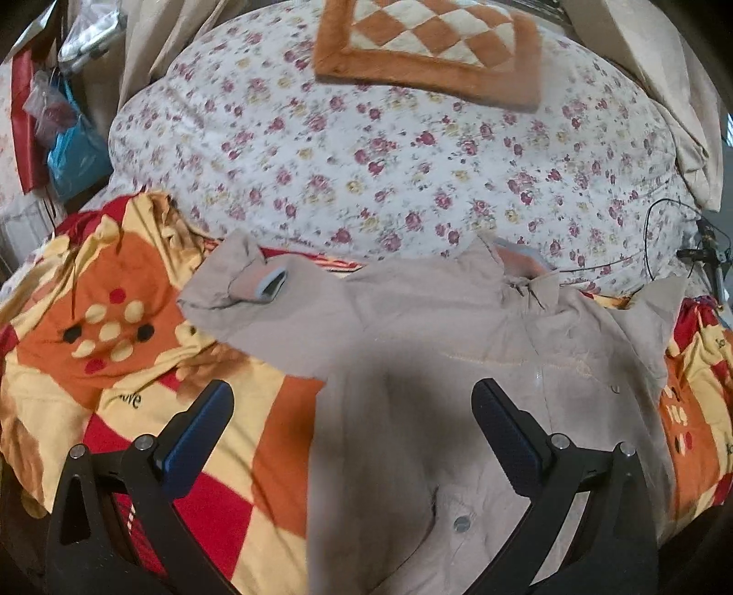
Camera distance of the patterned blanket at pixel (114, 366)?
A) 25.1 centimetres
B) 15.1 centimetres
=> A
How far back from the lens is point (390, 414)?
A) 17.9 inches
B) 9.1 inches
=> B
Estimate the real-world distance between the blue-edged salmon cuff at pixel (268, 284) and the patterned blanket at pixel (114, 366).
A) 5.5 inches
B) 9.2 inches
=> B
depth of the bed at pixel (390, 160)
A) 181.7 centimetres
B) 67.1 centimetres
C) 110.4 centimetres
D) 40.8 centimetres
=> D
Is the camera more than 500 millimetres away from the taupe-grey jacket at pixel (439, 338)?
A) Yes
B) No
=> B
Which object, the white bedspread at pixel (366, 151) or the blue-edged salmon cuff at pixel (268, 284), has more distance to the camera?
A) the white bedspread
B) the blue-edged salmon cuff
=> A
